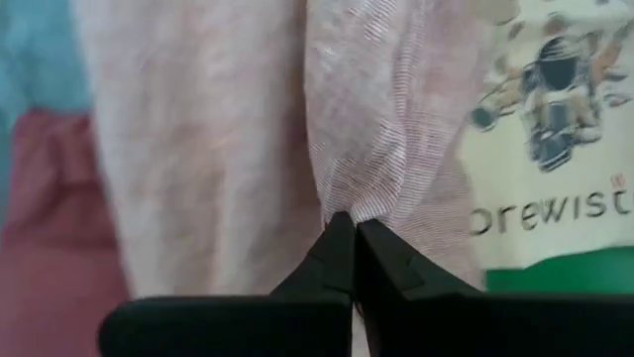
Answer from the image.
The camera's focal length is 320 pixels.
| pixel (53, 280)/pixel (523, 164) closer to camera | pixel (53, 280) |
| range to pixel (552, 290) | 0.249 m |
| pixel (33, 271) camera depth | 0.138 m |
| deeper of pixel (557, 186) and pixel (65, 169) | pixel (557, 186) |
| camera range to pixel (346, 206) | 0.111 m |
